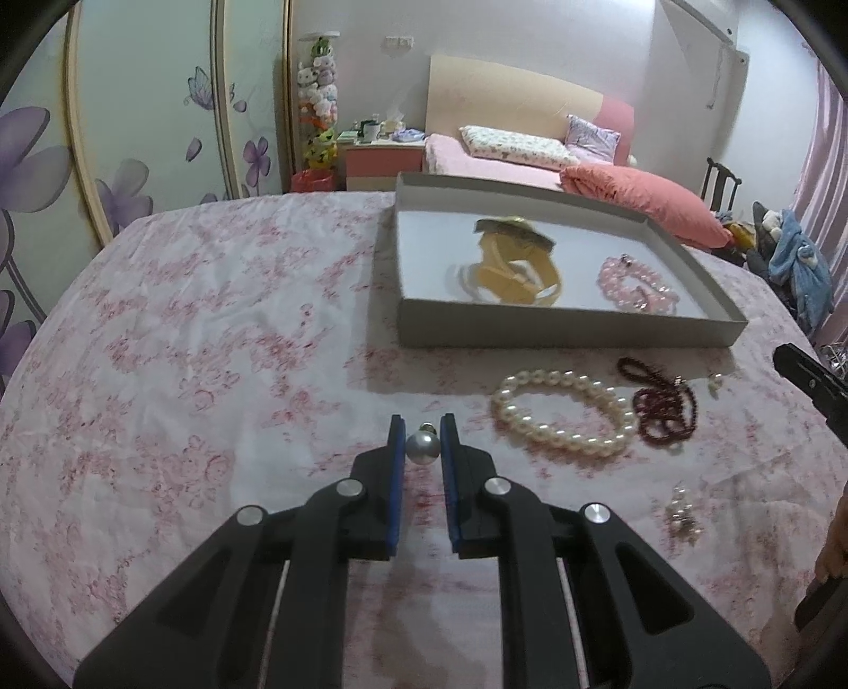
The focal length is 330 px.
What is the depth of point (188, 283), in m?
0.210
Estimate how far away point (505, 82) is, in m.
1.466
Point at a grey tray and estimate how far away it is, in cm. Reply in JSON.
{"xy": [562, 329], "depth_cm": 17.6}
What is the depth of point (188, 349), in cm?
16.6
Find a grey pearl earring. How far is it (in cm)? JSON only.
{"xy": [423, 447], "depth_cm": 11.6}
